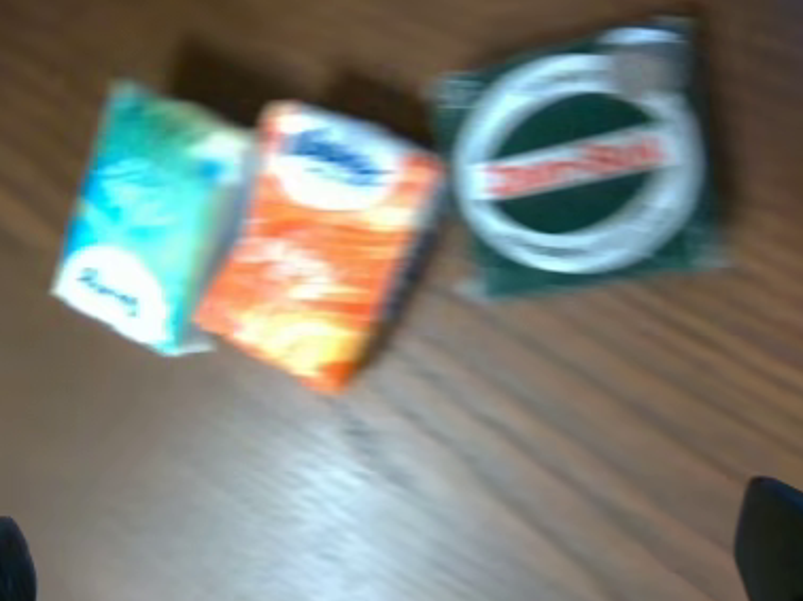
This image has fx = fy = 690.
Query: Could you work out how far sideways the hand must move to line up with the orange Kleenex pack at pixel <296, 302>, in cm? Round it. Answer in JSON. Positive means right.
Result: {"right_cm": -2}
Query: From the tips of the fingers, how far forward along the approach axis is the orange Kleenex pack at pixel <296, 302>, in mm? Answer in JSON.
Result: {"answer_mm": 104}
